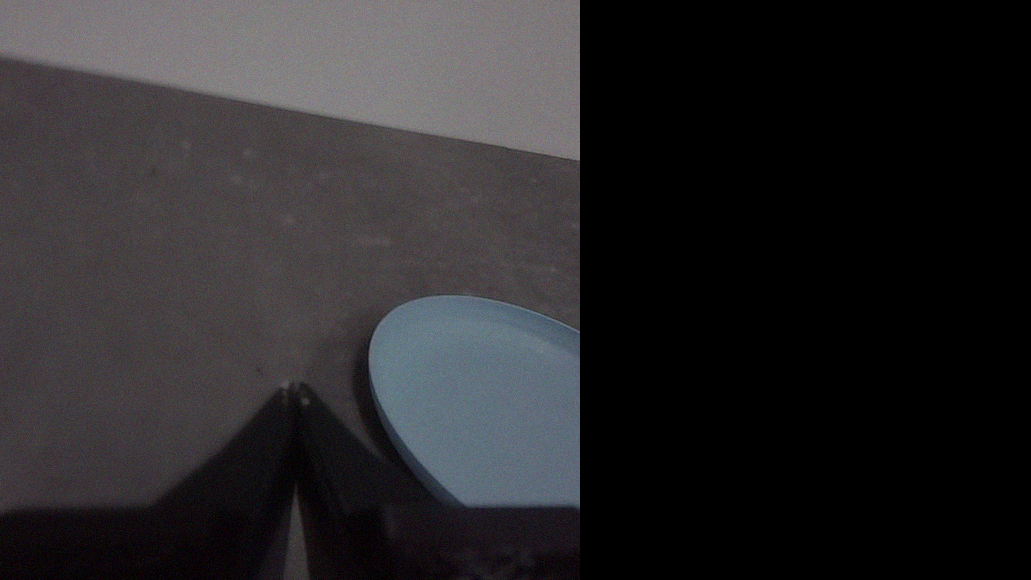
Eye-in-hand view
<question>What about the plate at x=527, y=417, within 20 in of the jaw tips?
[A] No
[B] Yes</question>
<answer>[B] Yes</answer>
